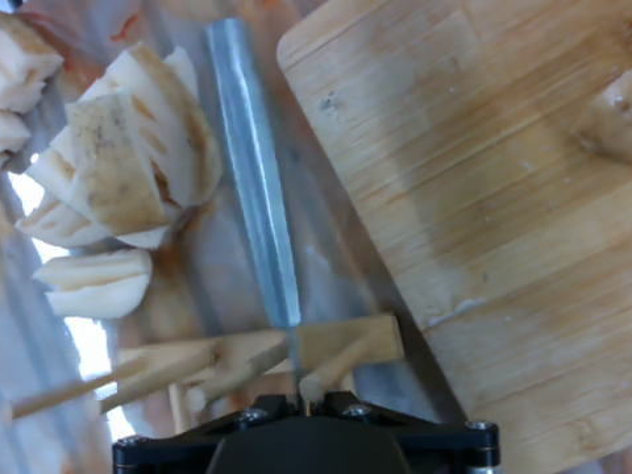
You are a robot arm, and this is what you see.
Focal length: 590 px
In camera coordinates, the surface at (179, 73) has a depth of 31 cm.
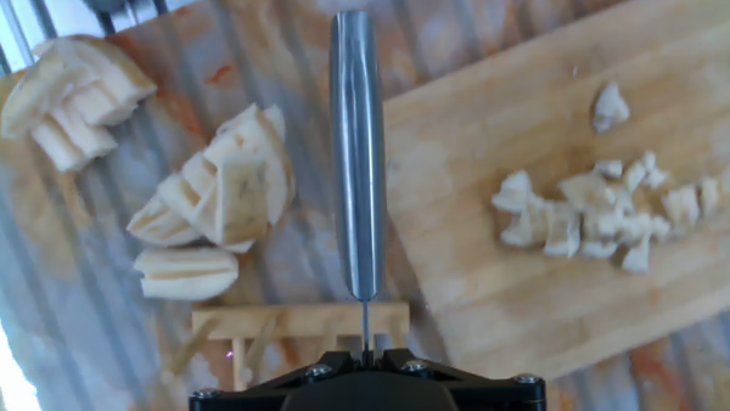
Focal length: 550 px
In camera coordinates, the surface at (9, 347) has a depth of 41 cm.
